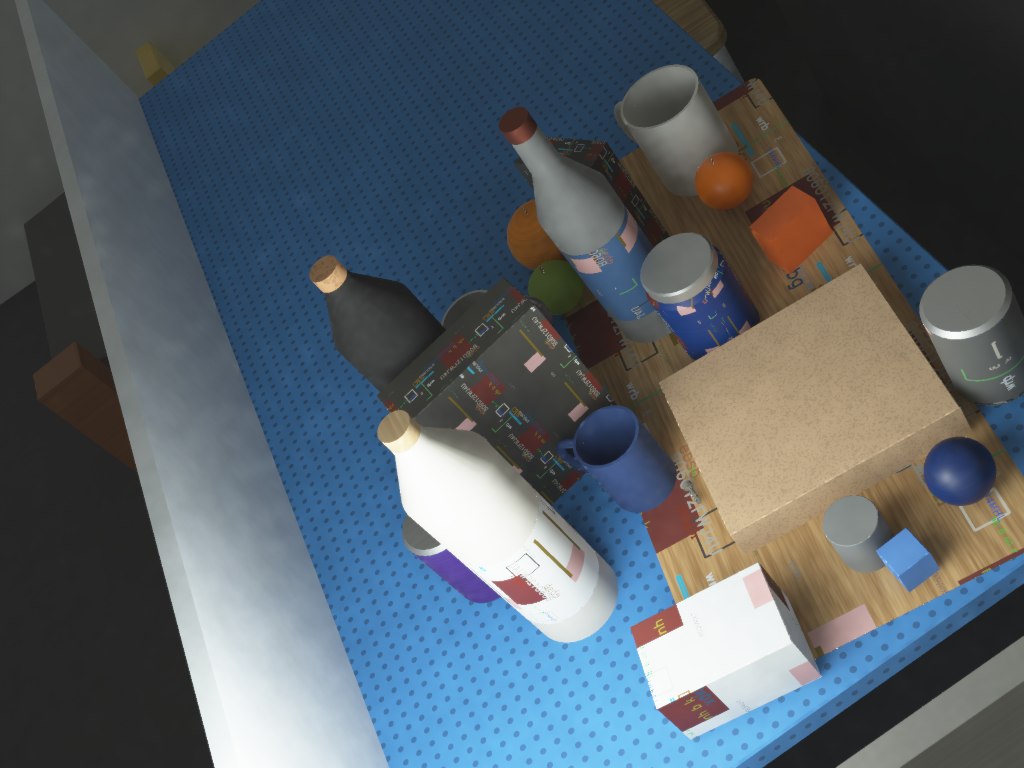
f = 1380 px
Operator: Depth reading at the bottle at (x=500, y=527)?
Robot: The bottle at (x=500, y=527) sits about 1.13 m away.
Operator: please estimate depth for the point at (x=312, y=763)
Robot: Estimated at 1.14 m.
Operator: how about the ball at (x=959, y=471), is it farther than 2.5 m from the camera
(yes/no)
Robot: No
